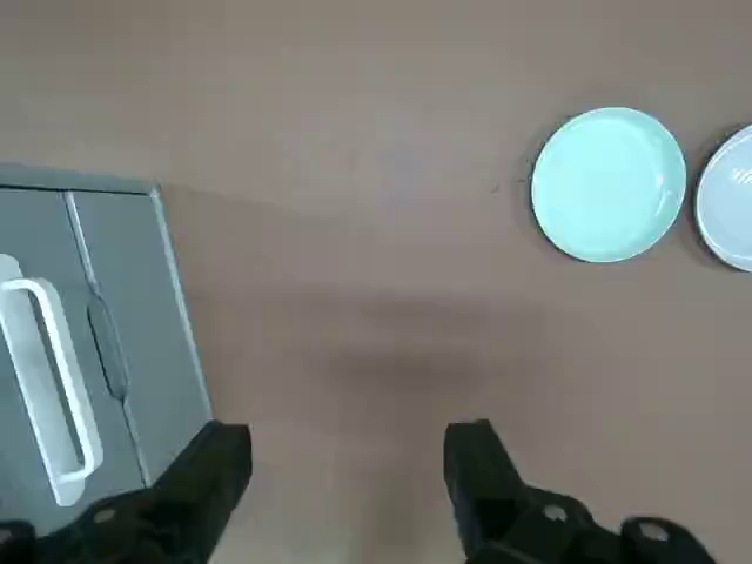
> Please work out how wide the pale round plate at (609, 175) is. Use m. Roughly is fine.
0.18 m
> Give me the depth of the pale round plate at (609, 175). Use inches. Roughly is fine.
22 in
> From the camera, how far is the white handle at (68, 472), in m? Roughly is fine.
0.36 m
